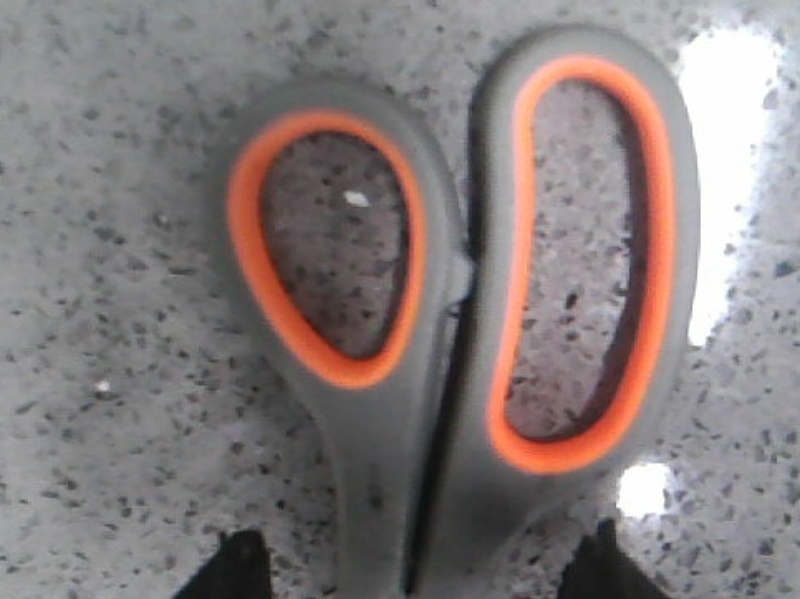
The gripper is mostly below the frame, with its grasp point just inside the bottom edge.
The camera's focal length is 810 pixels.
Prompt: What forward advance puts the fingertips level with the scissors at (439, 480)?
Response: 0.023m.

